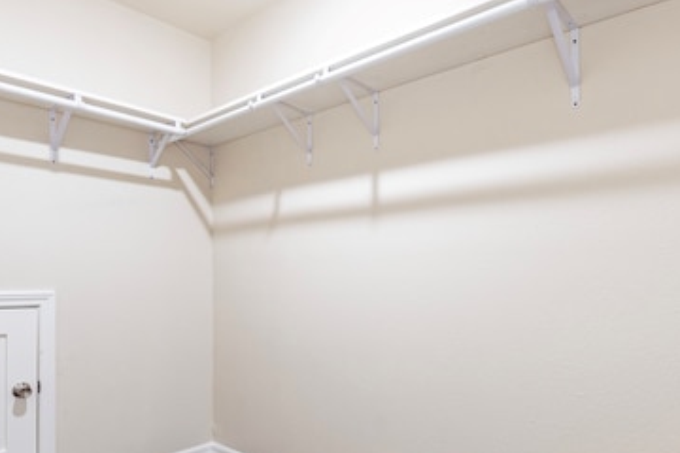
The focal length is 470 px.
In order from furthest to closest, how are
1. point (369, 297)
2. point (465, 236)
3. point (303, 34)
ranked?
point (303, 34)
point (369, 297)
point (465, 236)

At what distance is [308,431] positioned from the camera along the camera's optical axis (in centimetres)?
214

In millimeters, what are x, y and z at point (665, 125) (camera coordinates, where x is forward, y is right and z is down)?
(1254, 910, -275)

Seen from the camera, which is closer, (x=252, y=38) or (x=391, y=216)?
(x=391, y=216)

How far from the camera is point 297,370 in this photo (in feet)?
7.32

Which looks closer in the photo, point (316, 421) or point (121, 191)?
point (316, 421)

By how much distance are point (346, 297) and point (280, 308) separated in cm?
46

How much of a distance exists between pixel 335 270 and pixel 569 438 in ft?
3.79

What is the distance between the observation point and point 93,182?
242cm

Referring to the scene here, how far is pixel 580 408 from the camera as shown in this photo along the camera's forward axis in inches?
51.4

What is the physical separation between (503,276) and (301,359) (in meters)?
1.11

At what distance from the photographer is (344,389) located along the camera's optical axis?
78.9 inches

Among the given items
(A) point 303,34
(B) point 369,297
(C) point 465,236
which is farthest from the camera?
(A) point 303,34

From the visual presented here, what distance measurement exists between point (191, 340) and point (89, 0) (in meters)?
1.74

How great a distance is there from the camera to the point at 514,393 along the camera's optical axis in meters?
1.45

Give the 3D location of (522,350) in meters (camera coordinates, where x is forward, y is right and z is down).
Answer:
(1.45, 0.61, 0.41)

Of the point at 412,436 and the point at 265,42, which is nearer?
the point at 412,436

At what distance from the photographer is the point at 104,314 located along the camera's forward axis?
7.80 ft

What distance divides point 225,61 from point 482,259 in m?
1.92

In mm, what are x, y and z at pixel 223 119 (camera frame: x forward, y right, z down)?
(2251, -501, -459)

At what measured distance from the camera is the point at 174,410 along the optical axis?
8.39 feet

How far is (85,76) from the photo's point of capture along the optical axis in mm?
2449

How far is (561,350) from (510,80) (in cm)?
91
